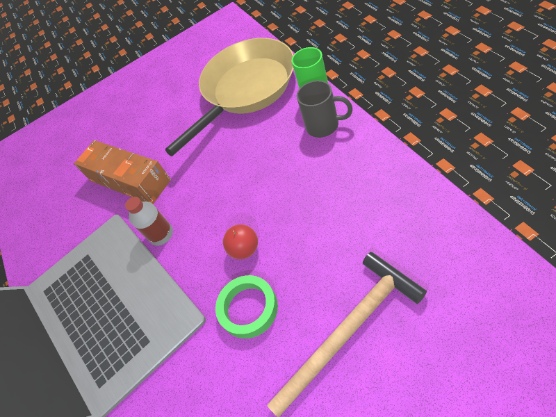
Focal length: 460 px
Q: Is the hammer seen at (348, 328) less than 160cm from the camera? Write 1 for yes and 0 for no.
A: 1
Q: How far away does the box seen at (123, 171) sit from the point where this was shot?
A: The box seen at (123, 171) has a depth from the camera of 97.6cm.
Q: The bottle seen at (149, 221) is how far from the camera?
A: From the look of it, the bottle seen at (149, 221) is 86.5cm from the camera.
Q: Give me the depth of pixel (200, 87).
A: Looking through the camera, pixel (200, 87) is about 110.3cm away.
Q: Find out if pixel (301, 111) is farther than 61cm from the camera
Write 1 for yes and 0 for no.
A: 1
